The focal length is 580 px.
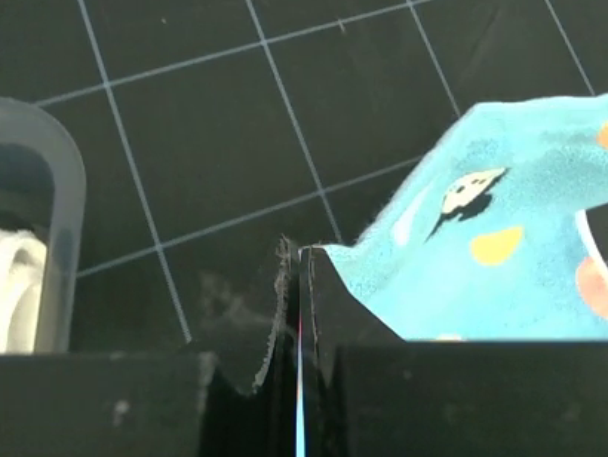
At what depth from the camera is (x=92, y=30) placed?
14.42 inches

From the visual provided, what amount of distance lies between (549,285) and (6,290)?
29.2 centimetres

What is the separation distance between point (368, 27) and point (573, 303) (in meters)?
0.222

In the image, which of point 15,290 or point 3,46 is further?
point 3,46

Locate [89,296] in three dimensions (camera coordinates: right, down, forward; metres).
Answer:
(-0.122, 0.038, 0.336)

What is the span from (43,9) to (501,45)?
311 mm

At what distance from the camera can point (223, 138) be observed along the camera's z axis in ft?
1.194

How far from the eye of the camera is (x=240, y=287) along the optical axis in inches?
13.69

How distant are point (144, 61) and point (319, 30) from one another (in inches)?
4.63

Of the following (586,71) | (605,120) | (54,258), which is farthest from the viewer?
(586,71)

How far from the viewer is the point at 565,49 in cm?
41.1

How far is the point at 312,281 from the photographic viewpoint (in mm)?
115

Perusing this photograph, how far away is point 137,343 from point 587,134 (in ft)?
0.834

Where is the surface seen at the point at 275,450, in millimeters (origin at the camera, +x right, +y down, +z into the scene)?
(-3, 21, 56)

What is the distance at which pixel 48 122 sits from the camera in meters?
0.261

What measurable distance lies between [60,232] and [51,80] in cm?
14.6

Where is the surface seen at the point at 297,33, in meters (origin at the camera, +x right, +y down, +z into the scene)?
(-0.005, -0.132, 0.385)

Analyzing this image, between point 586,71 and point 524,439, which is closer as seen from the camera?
point 524,439

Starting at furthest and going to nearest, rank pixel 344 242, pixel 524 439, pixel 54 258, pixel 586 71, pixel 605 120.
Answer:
1. pixel 586 71
2. pixel 344 242
3. pixel 54 258
4. pixel 605 120
5. pixel 524 439

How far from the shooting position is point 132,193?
350 millimetres

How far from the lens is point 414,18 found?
39.9 cm

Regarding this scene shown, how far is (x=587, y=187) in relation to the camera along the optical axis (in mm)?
257

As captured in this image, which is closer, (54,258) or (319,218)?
(54,258)
